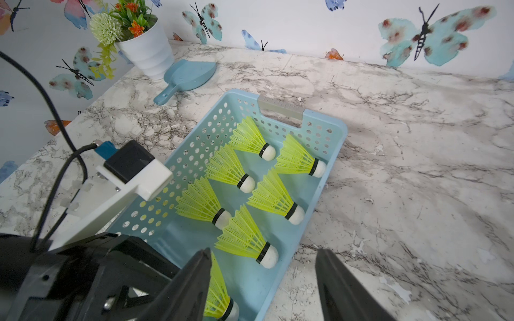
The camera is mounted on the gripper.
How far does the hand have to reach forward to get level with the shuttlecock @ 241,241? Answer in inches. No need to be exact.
I'd say 4 inches.
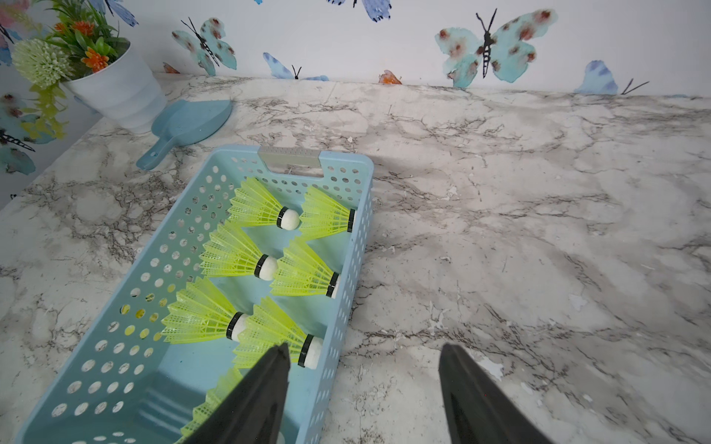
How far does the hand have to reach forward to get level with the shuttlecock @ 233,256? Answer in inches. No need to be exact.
I'd say 6 inches.
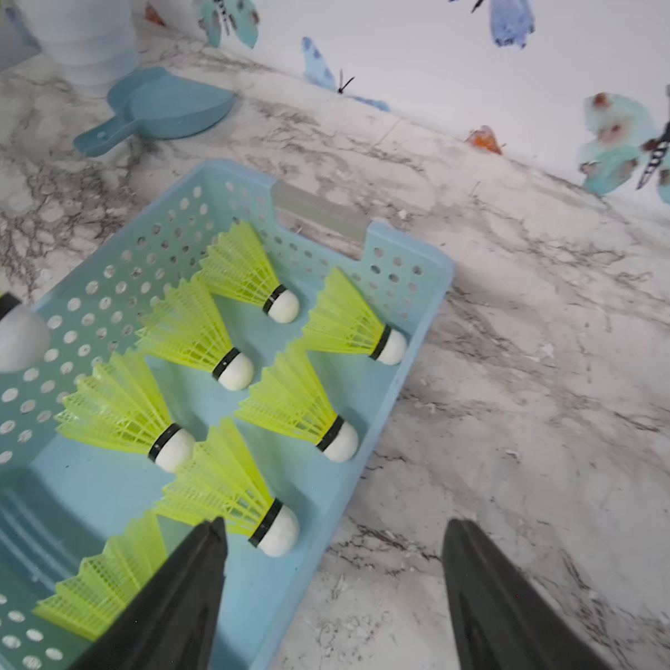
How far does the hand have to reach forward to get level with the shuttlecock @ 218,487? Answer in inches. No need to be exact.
I'd say 3 inches.
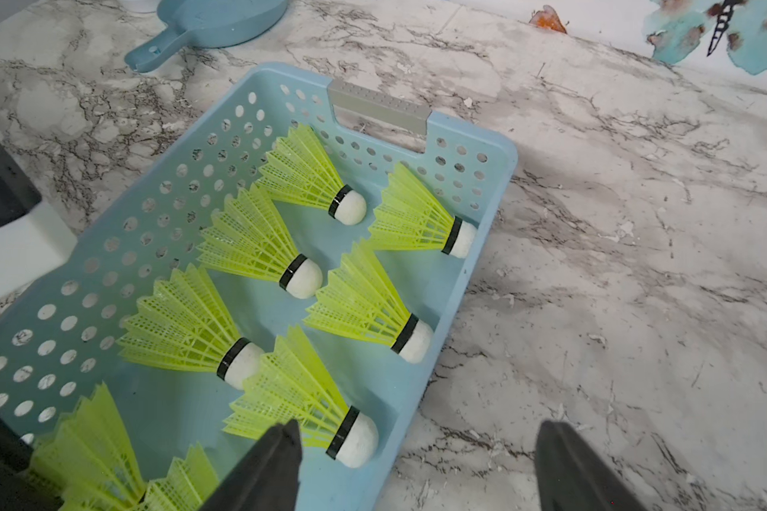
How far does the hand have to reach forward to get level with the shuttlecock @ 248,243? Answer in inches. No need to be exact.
I'd say 7 inches.
